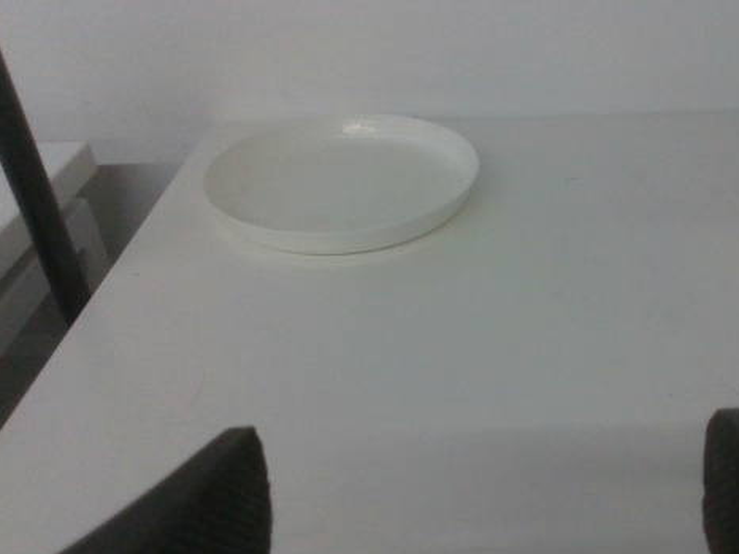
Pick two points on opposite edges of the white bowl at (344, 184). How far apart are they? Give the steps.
True size ~ 18.1 cm
Opposite edges: (208, 197), (475, 173)
Size in pixels = sqrt((475 - 208)**2 + (197 - 173)**2) = 268 px
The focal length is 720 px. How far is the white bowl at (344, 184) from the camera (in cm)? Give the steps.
Depth = focal length * true size / size in pixels = 720 * 18.1 / 268 = 48.6 cm
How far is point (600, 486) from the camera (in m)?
0.286
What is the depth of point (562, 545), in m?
0.264
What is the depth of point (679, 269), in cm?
41.7
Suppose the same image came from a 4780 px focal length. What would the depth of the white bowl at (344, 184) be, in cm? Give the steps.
Depth = focal length * true size / size in pixels = 4780 * 18.1 / 268 = 322.8 cm
